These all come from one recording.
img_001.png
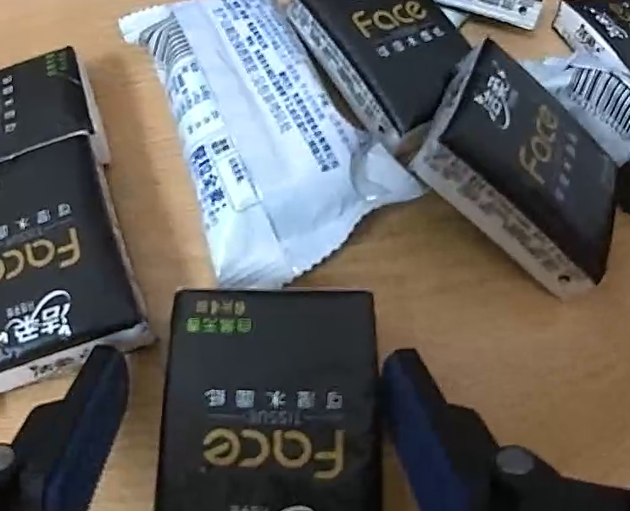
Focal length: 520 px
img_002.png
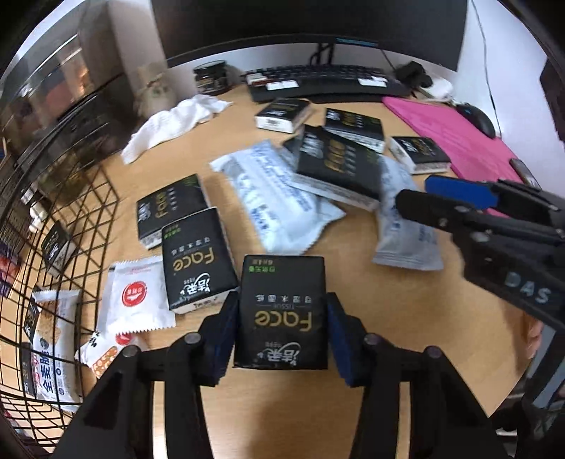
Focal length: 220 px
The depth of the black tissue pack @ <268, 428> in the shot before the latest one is 102 millimetres.
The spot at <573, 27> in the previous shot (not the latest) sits 190 millimetres from the camera.
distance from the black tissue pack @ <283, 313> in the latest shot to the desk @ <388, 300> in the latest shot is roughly 74 millimetres
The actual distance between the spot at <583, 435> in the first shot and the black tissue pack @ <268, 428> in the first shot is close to 89 millimetres.
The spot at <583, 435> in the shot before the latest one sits 125 millimetres from the camera.
